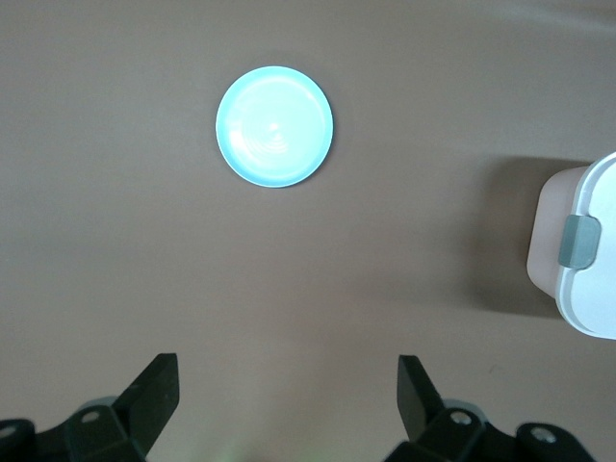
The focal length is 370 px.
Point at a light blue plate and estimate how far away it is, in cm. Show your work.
Position in the image: (274, 120)
Opposite edges: (274, 66), (274, 187)
Size in pixels = 187 − 66 = 121 px
Actual size ≈ 18.6 cm
Depth = focal length × actual size / size in pixels = 370 × 18.6 / 121 = 56.9 cm
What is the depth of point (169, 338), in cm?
67.0
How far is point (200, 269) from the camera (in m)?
0.647
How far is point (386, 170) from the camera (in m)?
0.603
